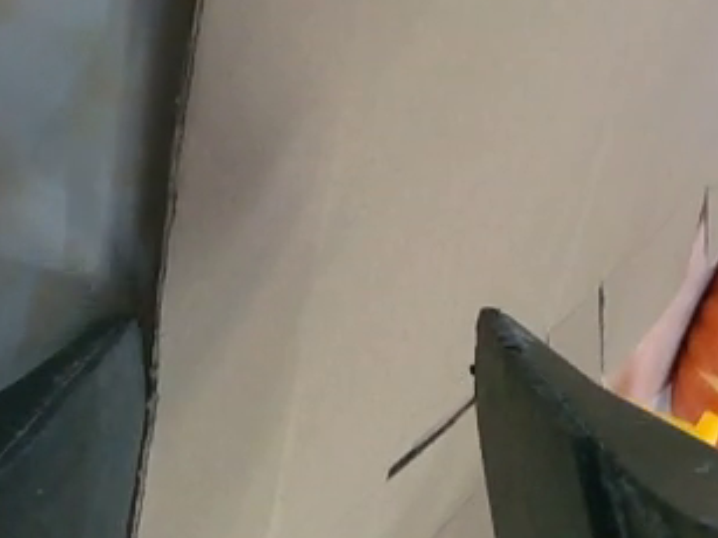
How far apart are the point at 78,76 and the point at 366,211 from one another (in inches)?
3.69

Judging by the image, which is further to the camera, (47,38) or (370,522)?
(370,522)

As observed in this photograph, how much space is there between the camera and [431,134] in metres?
0.22

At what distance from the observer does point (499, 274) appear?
0.30 m

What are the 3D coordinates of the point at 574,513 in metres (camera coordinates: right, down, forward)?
(0.021, 0.024, 0.092)

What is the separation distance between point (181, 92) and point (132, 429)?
51mm

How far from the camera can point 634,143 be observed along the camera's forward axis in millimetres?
376

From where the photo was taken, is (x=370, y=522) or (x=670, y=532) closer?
(x=670, y=532)

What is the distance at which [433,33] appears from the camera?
0.20m

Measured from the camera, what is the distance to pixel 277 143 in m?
0.16

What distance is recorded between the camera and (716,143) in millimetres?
525

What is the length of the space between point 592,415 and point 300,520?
0.16 metres

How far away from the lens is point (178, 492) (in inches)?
7.10

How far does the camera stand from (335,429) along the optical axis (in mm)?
240

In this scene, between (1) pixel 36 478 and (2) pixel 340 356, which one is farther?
(2) pixel 340 356

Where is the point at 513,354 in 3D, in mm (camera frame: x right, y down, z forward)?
(20, 11, 122)

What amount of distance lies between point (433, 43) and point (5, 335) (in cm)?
11.2

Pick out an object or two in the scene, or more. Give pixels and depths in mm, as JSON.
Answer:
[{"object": "box", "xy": [475, 3], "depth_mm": 207}]
